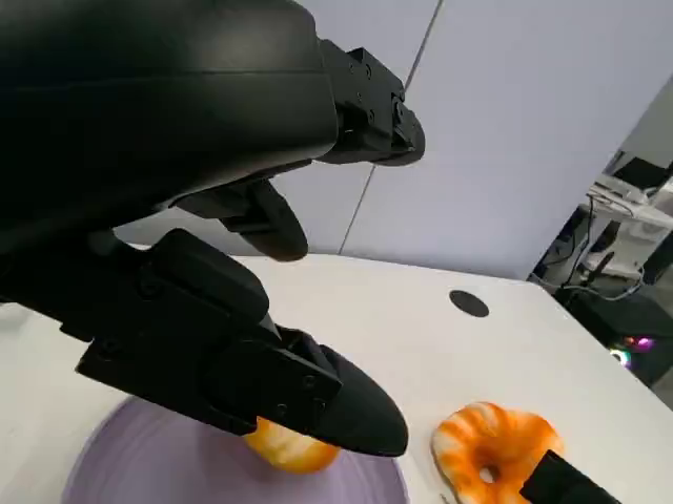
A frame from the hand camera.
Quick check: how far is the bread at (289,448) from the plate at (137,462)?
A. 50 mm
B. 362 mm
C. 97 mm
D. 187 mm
C. 97 mm
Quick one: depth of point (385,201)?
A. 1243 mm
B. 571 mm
B. 571 mm
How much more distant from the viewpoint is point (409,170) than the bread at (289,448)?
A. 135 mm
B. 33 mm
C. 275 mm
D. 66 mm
C. 275 mm
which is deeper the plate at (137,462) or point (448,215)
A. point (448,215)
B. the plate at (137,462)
A. point (448,215)
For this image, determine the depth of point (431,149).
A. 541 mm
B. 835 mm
A. 541 mm
